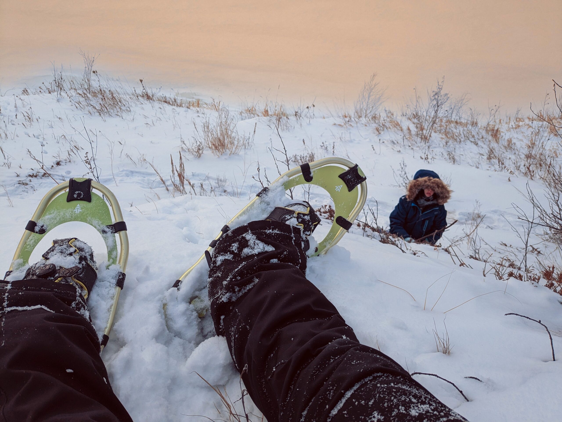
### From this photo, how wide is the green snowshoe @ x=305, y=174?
19.6 centimeters

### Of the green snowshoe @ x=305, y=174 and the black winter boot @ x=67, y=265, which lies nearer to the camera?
The black winter boot

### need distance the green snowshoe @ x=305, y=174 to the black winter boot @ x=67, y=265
48.4 centimeters

